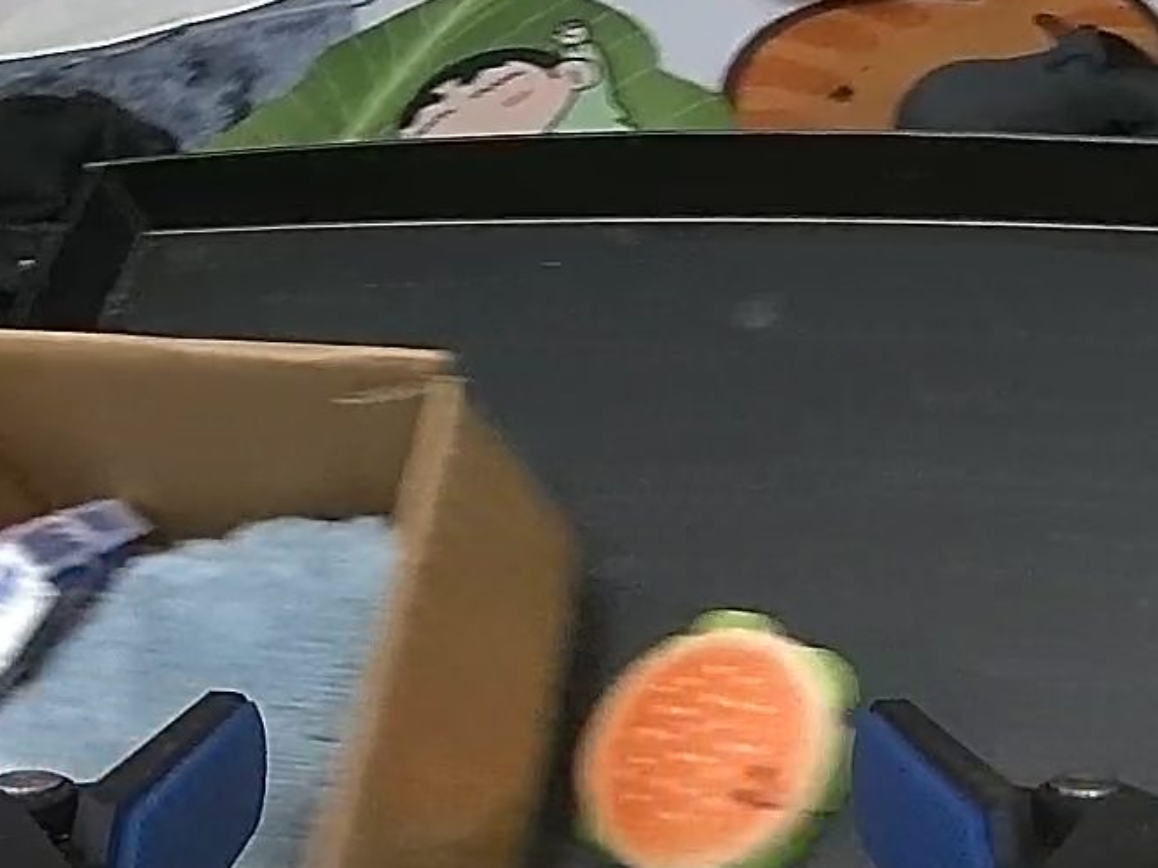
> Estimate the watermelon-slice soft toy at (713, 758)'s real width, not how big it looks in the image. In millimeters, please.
Just about 57 millimeters.
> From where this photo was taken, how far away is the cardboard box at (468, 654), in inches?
It's roughly 9.7 inches from the lens.
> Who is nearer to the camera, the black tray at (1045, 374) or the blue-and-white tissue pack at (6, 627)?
It looks like the blue-and-white tissue pack is nearer.
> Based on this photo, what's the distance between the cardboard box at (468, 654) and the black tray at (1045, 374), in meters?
Best guess: 0.172 meters.
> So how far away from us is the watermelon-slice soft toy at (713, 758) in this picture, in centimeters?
About 26.5 centimeters from the camera.
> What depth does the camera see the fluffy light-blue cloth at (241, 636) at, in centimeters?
Roughly 26.0 centimeters from the viewpoint.
